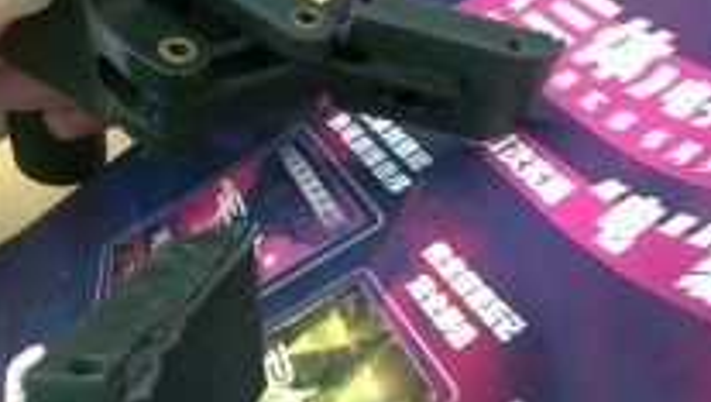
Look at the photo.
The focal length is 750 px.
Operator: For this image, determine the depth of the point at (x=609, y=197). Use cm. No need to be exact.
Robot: Depth: 13 cm.
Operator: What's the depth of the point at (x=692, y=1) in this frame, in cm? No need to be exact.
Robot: The camera is 15 cm from the point at (x=692, y=1).
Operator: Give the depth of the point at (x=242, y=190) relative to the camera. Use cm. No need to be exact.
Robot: Depth: 17 cm.
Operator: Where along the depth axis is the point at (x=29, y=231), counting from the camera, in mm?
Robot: Somewhere near 207 mm.
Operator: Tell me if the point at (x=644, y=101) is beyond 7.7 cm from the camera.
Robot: yes
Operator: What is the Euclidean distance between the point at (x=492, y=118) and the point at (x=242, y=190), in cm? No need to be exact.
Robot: Close to 6 cm.
